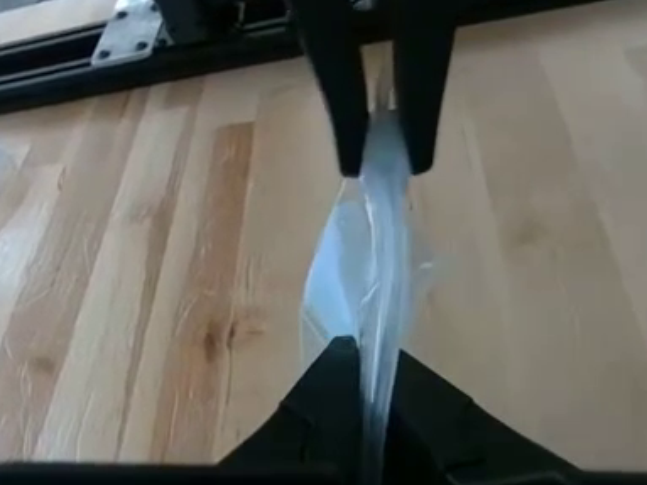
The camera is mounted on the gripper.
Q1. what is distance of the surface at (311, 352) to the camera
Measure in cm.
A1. 24.9 centimeters

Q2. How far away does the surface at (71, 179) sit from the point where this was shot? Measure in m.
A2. 0.363 meters

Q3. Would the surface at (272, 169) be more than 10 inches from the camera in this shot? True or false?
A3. true

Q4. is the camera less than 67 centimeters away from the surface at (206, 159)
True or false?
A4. true

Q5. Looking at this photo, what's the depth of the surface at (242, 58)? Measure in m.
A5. 0.396 meters

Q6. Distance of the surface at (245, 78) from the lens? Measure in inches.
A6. 15.5 inches

